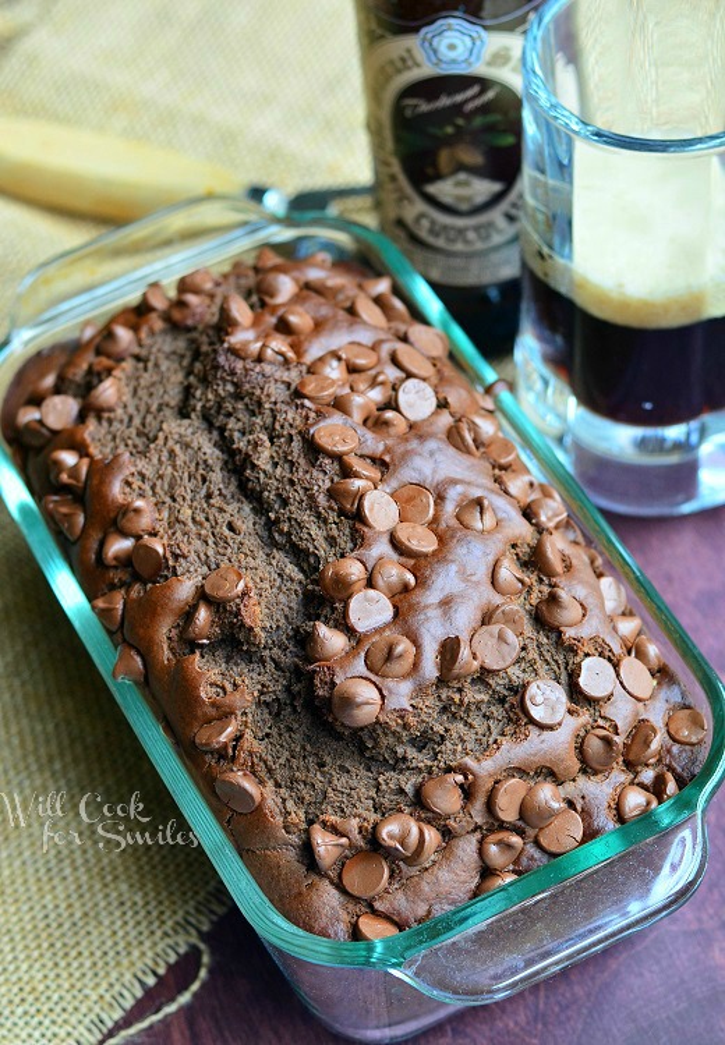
Along whichever side is longest, how long is the bottle label? Tell me briefly.
Answer: 0.089 m end to end.
Tell which is farther away: the bottle label or the chocolate bread loaf. Tell me briefly.
Answer: The bottle label, it's more distant.
Determine whether the chocolate bread loaf is narrower than 0.27 m.
Answer: yep
